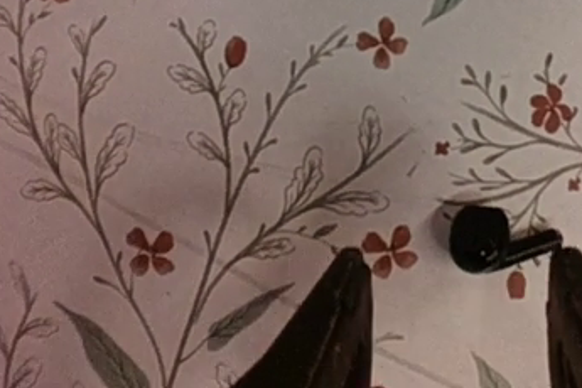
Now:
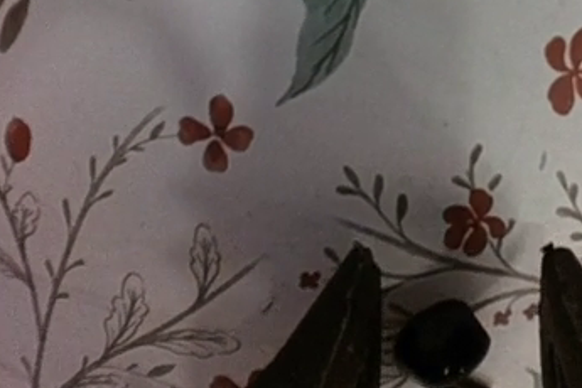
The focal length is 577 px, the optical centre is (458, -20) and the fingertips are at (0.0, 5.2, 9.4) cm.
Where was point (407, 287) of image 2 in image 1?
[508, 155]
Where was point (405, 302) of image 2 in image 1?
[507, 167]
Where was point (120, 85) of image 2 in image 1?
[317, 12]
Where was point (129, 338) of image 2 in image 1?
[303, 202]
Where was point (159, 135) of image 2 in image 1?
[343, 44]
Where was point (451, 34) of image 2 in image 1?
out of view
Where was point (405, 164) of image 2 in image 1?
[504, 65]
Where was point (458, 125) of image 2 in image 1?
[536, 40]
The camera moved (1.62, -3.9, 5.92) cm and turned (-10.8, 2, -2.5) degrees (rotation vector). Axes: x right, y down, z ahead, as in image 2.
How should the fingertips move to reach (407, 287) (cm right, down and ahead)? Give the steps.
Match in image 1: (508, 155)
Lens distortion: too large to triangulate
Estimated depth ≈ 9.7 cm
Right of the camera ≈ -1.0 cm
Down from the camera ≈ 5.7 cm
Offset = (right, down, depth) − fingertips = (-1.0, 5.7, 9.7) − (0.0, 5.2, 9.4) = (-1.0, 0.5, 0.3) cm
Would the fingertips close on that exact spot? yes
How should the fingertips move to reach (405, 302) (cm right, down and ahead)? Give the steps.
Match in image 1: (507, 167)
Lens distortion: too large to triangulate
Estimated depth ≈ 9.7 cm
Right of the camera ≈ -1.0 cm
Down from the camera ≈ 6.1 cm
Offset = (right, down, depth) − fingertips = (-1.0, 6.1, 9.7) − (0.0, 5.2, 9.4) = (-1.0, 0.9, 0.3) cm
Would the fingertips close on that exact spot? yes
